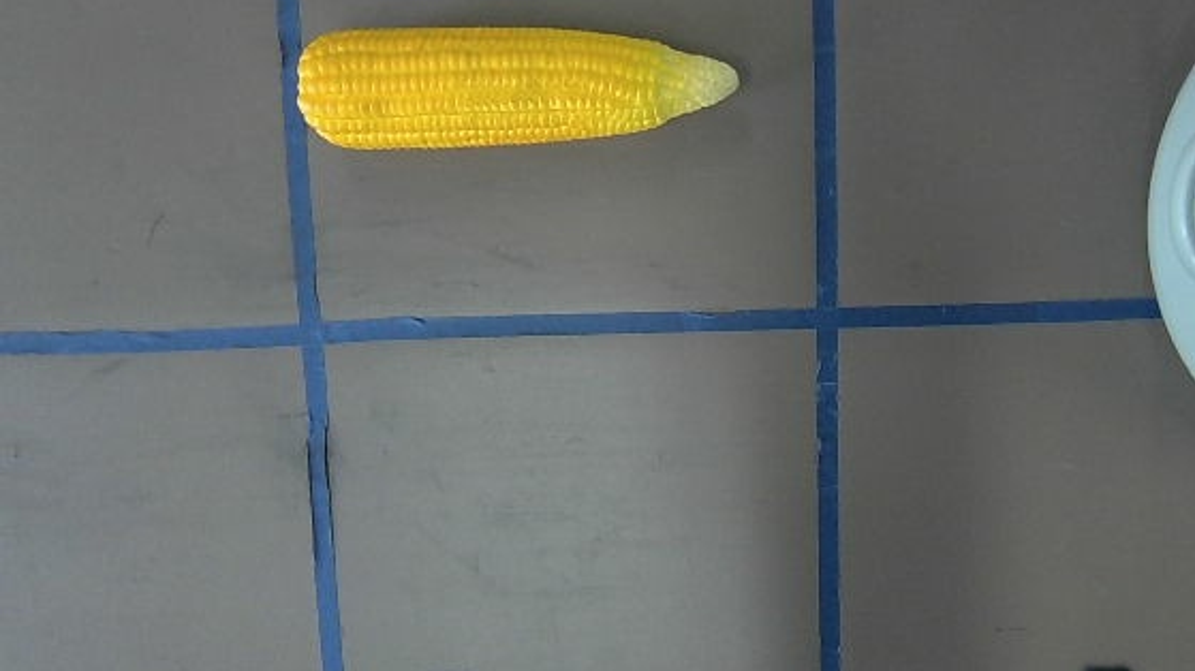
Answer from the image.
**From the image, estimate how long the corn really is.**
18.1 centimeters.

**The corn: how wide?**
4.7 centimeters.

